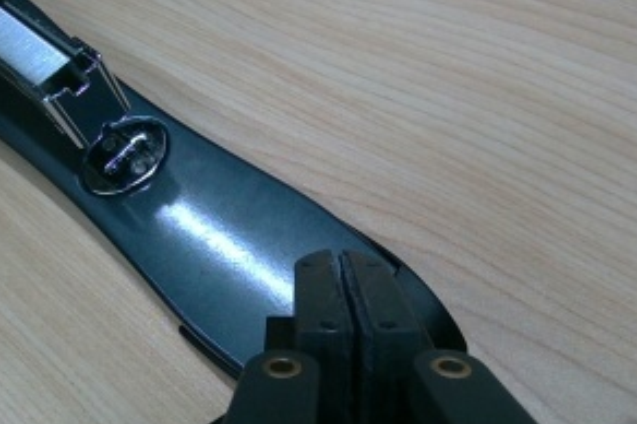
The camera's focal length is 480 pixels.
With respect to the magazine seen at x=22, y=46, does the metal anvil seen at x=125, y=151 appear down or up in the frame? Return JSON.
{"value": "down"}

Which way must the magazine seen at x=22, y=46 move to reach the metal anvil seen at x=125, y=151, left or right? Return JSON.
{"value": "right"}

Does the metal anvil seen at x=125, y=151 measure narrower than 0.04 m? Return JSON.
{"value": true}

